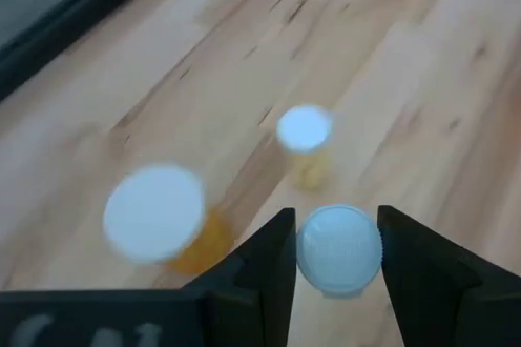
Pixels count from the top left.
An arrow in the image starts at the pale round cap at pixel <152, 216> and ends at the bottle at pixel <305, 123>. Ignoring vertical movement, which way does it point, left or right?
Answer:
Right.
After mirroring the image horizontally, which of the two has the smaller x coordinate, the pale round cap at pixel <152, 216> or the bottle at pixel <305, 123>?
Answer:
The bottle.
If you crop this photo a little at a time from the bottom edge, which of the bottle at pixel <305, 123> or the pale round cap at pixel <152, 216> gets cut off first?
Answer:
The pale round cap.
